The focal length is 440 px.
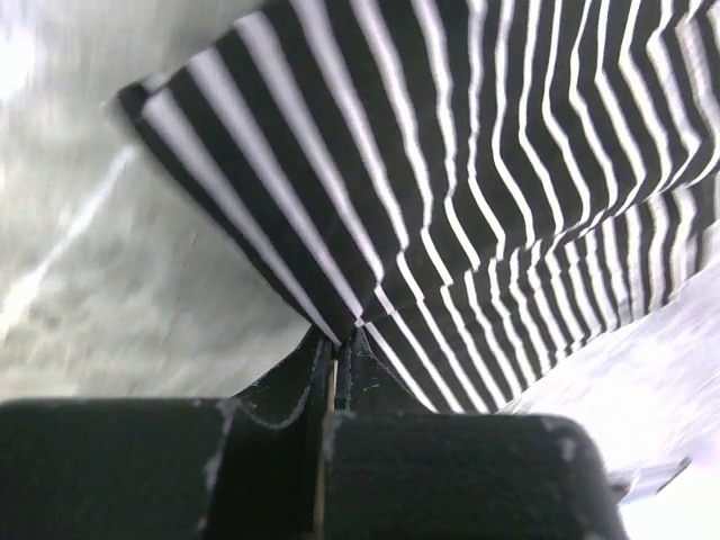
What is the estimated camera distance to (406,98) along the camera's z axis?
0.13 metres

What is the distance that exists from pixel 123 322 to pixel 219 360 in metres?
0.04

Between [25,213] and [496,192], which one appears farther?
[496,192]

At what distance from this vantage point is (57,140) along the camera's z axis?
0.10 m

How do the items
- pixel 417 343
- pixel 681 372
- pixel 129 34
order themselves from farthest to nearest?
1. pixel 681 372
2. pixel 417 343
3. pixel 129 34

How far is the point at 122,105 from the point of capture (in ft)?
0.33

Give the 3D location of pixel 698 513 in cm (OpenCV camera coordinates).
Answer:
(49.1, 34.8, 63.2)

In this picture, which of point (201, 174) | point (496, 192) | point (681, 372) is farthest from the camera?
point (681, 372)

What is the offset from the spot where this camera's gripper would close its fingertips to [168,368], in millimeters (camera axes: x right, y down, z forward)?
(-59, 15, 1)

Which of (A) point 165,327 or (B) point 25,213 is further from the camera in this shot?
(A) point 165,327

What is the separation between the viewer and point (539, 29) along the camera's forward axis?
13.2cm

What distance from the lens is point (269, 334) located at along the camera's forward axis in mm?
160

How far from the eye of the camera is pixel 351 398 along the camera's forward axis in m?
0.08

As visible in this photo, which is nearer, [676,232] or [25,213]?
[25,213]

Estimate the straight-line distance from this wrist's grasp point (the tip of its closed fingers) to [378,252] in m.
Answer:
0.03

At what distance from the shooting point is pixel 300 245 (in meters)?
0.14

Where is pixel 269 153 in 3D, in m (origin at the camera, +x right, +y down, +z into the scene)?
(-0.024, -0.032, 0.119)

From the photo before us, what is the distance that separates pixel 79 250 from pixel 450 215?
116 mm

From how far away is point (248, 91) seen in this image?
109 millimetres

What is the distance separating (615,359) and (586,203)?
0.586 ft

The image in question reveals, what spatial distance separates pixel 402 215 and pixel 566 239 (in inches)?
3.46

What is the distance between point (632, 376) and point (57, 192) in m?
0.39

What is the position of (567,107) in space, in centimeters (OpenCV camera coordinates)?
(7.5, -5.9, 15.6)

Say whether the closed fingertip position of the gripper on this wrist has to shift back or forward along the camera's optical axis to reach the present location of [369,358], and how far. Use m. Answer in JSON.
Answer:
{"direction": "back", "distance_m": 0.046}

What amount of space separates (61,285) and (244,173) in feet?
0.19

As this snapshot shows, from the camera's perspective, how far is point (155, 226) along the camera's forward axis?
120mm

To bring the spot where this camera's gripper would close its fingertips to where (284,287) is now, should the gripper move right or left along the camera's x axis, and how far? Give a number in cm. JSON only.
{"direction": "left", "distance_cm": 1.9}
